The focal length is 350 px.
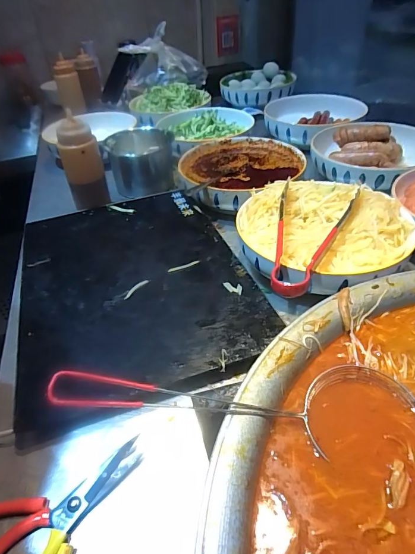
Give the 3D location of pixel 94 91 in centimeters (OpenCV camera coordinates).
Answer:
(-37.3, -60.7, 112.4)

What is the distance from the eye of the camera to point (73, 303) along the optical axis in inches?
17.18

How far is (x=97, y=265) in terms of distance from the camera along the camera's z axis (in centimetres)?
50.1

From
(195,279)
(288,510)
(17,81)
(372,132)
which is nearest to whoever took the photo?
(288,510)

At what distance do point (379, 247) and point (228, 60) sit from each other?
3.596 ft

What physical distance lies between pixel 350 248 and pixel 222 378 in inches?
8.81

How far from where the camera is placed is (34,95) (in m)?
1.307

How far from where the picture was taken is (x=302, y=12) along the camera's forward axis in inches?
42.16

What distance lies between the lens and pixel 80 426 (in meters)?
0.340

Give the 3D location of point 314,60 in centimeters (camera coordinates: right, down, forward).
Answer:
(35.6, -73.1, 120.4)

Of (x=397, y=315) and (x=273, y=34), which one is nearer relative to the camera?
(x=397, y=315)

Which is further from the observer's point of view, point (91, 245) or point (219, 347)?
point (91, 245)

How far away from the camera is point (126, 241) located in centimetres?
54.7

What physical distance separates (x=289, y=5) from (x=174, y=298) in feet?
3.490

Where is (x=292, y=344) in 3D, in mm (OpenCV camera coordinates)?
(82, 66, 349)

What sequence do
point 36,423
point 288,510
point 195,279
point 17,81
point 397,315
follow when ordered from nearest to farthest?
point 288,510 → point 36,423 → point 397,315 → point 195,279 → point 17,81

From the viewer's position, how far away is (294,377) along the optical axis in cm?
33.5

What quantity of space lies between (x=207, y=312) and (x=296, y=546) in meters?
0.237

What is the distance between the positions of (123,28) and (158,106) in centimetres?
54.4

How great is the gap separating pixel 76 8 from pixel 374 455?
1493 mm

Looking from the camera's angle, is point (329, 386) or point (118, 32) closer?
point (329, 386)

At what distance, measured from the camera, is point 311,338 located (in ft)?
1.168

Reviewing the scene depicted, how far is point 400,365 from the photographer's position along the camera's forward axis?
347 millimetres
